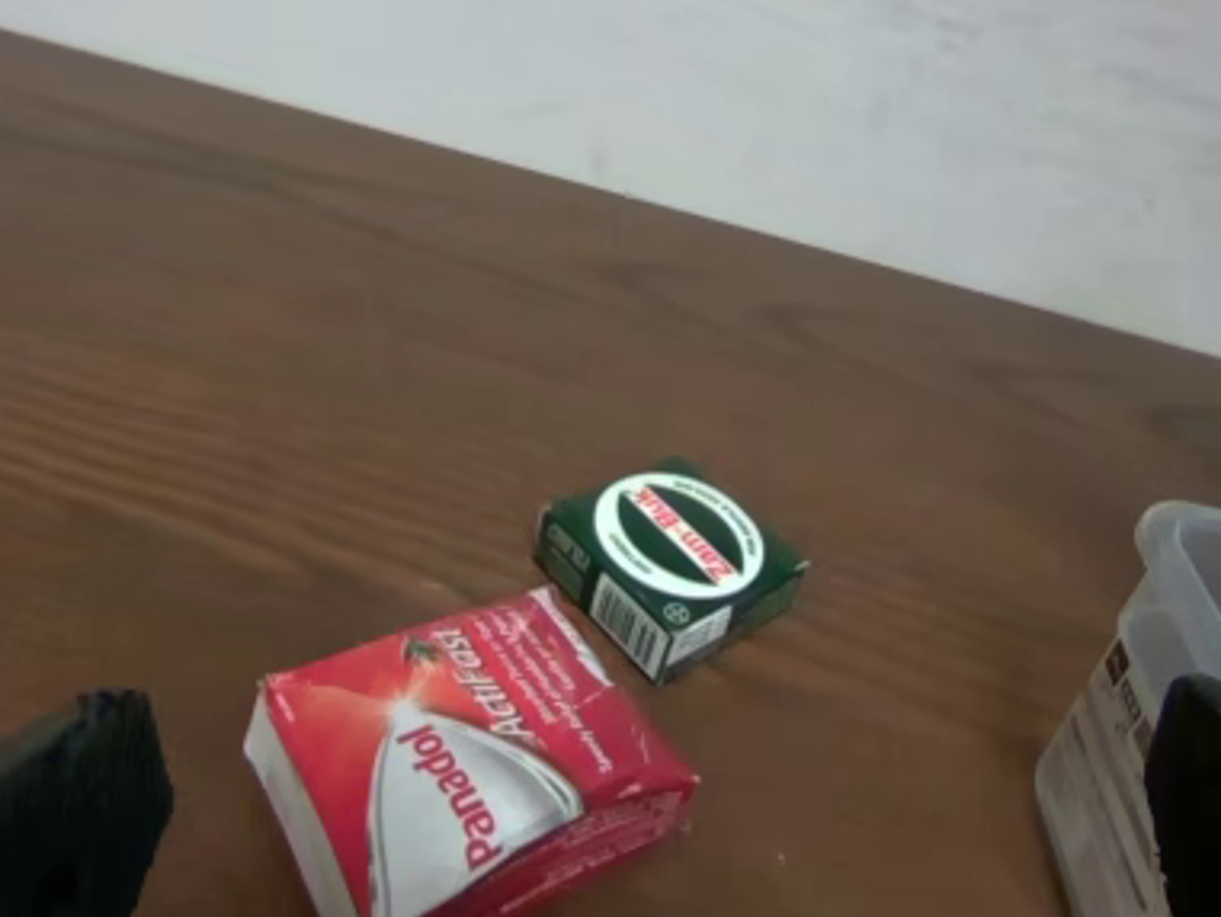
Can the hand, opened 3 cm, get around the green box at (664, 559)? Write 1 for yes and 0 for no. 0
